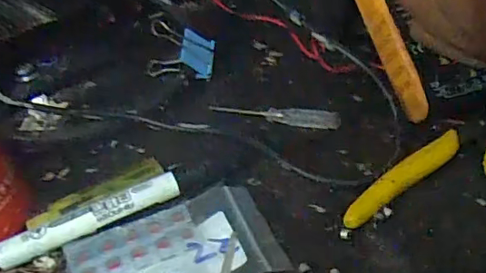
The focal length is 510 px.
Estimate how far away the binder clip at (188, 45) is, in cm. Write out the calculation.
Opposite edges: (150, 63), (214, 63)
Real span parallel to the image plane ~ 5.1 cm
Span in pixels = 214 - 150 = 64 px
Distance from the camera = focal length * real span / span in pixels = 510 * 5.1 / 64 = 40.6 cm
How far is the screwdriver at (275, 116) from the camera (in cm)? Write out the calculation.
Opposite edges: (211, 110), (340, 119)
Real span parallel to the image plane ~ 8.5 cm
Span in pixels = sqrt((340 - 211)**2 + (119 - 110)**2) = 129 px
Distance from the camera = focal length * real span / span in pixels = 510 * 8.5 / 129 = 33.6 cm
